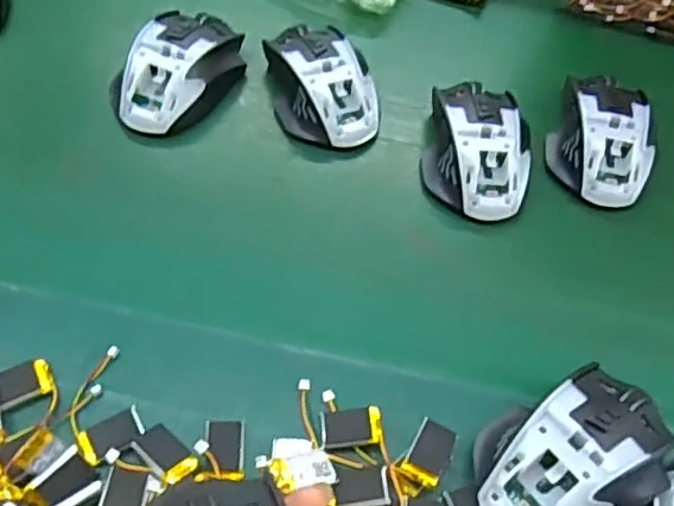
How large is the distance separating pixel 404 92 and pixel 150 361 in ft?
0.93

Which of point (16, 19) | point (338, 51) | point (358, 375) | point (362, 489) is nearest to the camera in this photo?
point (362, 489)

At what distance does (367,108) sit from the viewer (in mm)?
505

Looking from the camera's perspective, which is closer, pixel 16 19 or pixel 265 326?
pixel 265 326

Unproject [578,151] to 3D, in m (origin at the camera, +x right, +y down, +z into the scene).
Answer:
(0.168, -0.071, 0.488)

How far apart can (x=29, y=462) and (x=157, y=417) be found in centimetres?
6.5

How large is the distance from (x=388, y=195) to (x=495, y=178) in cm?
7.4

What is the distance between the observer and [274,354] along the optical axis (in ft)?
1.34

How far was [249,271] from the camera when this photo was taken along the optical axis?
461 mm

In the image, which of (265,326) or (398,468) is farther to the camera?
(265,326)

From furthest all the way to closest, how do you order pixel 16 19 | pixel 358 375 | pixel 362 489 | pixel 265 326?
1. pixel 16 19
2. pixel 265 326
3. pixel 358 375
4. pixel 362 489

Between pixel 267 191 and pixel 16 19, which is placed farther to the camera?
pixel 16 19

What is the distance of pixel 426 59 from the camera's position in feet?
1.90

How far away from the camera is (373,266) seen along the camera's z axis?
1.556 ft

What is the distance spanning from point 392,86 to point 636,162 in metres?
0.19

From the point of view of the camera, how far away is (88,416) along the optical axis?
0.38 m

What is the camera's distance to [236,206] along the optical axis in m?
0.48

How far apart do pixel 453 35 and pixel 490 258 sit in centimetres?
22.5

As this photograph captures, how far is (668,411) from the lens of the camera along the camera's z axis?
18.33 inches

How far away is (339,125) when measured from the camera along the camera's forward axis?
19.56 inches

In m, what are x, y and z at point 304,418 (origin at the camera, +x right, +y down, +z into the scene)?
(-0.018, 0.090, 0.382)

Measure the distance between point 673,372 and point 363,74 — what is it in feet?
0.97

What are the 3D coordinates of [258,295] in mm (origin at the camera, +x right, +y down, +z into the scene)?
(-51, 27, 458)
